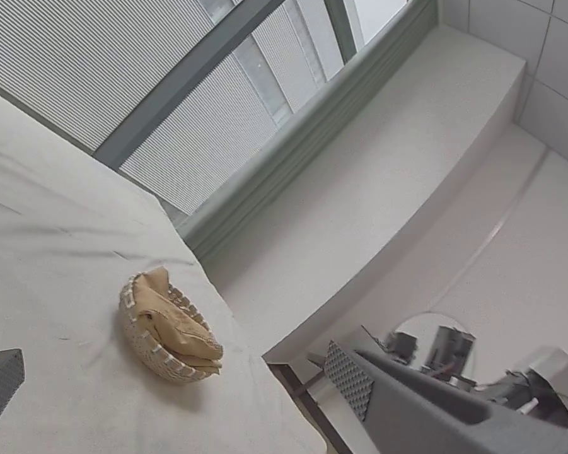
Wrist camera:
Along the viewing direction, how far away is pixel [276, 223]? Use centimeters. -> about 234.4cm
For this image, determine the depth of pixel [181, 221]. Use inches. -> about 80.3in
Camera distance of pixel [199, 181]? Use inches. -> about 76.3in
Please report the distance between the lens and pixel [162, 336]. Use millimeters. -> about 573mm
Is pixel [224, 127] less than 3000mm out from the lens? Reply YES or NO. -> YES
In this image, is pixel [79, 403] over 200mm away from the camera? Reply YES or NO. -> YES
